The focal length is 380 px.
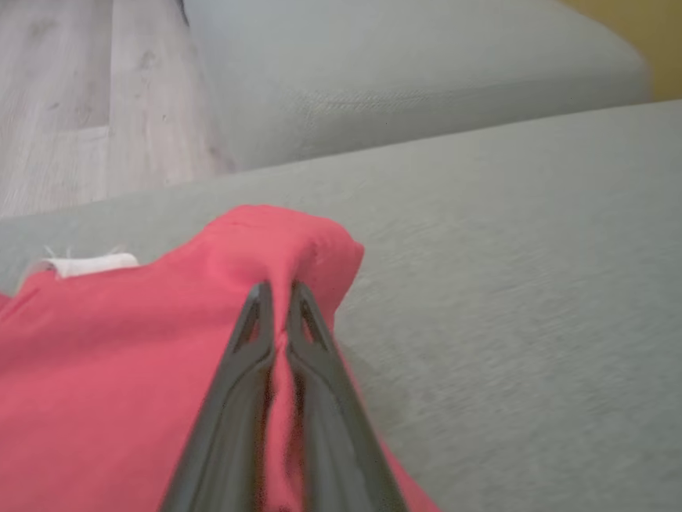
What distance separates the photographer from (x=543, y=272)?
21.9cm

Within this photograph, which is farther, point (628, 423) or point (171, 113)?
point (171, 113)

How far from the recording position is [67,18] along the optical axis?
4.365 feet

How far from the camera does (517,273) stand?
0.709ft

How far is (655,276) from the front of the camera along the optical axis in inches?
8.89

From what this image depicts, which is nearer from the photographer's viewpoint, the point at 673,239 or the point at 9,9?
the point at 673,239

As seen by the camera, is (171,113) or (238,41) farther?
(171,113)

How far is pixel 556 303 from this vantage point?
204 mm

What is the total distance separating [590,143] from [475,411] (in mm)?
265

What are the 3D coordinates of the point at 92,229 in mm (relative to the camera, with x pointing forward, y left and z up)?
(212, 150, 16)

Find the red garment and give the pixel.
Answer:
(91, 372)

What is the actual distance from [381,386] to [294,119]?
0.35 metres

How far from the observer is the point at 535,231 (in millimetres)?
242

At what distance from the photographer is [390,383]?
16.4 centimetres

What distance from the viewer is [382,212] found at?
0.24 m

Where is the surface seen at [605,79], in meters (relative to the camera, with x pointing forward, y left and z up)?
(0.552, -0.345, 0.231)

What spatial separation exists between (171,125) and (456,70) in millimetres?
732

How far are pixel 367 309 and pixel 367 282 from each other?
1.7 centimetres
